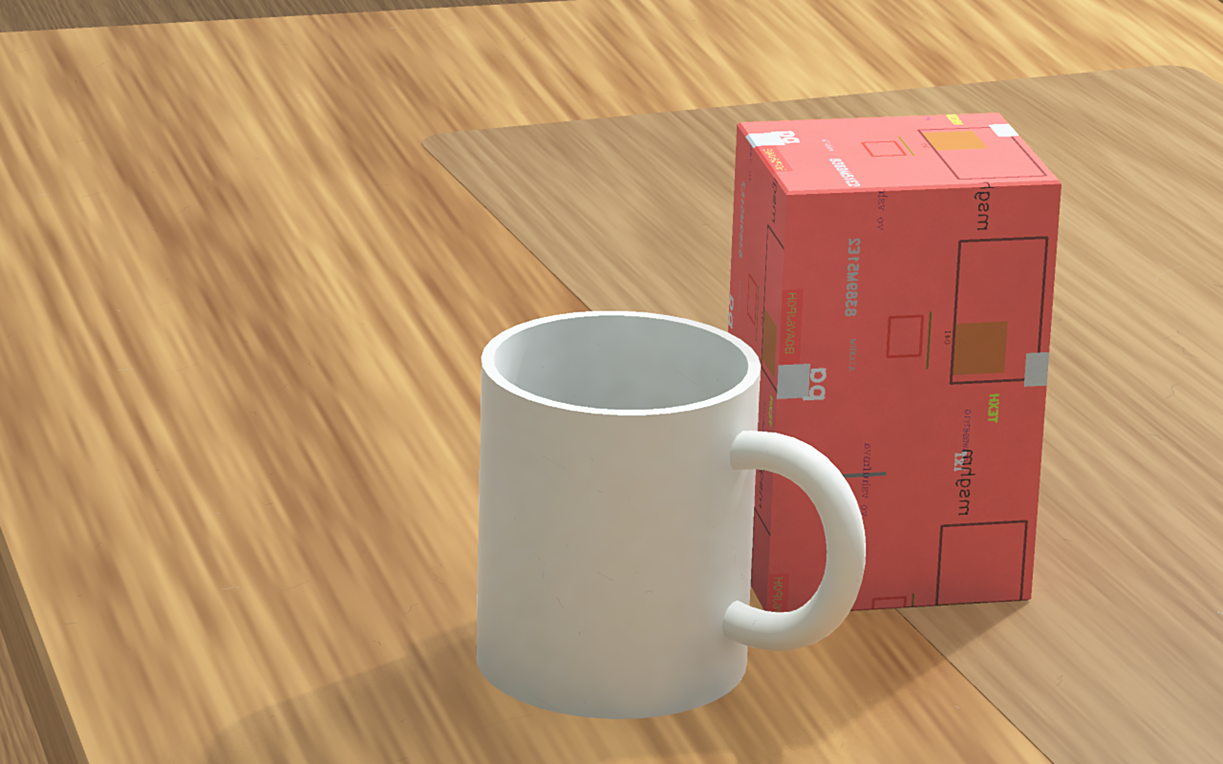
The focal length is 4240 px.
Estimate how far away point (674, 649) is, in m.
1.091
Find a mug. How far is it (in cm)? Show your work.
Location: (635, 516)
Edge pixels: (668, 715), (676, 317)
Size in the image = √((676 - 668)² + (715 - 317)²) = 398 px
True size ≈ 10.7 cm
Depth = focal length · true size / size in the image = 4240 · 10.7 / 398 = 114.0 cm
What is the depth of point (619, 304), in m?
1.370
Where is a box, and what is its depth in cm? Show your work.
Location: (898, 347)
Edge pixels: (879, 609), (900, 116)
Size in the image = √((900 - 879)² + (609 - 116)²) = 493 px
True size ≈ 13.5 cm
Depth = focal length · true size / size in the image = 4240 · 13.5 / 493 = 116.1 cm
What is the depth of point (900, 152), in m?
1.139
